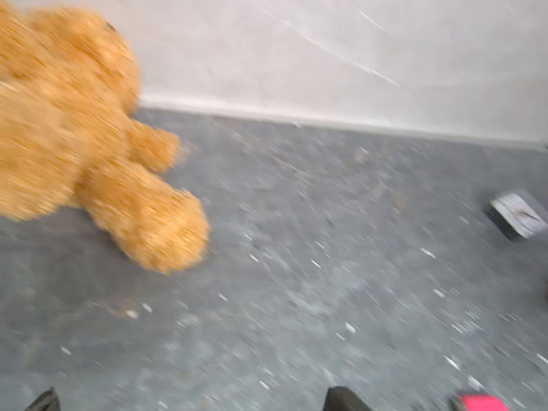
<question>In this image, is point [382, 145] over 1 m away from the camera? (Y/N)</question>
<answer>N</answer>
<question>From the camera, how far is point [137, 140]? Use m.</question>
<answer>About 0.336 m</answer>
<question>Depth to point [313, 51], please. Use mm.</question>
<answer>About 493 mm</answer>
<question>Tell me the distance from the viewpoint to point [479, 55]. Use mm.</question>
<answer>About 604 mm</answer>
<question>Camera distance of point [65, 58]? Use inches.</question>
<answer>About 11.1 in</answer>
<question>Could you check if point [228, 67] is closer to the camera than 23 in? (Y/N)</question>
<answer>Y</answer>
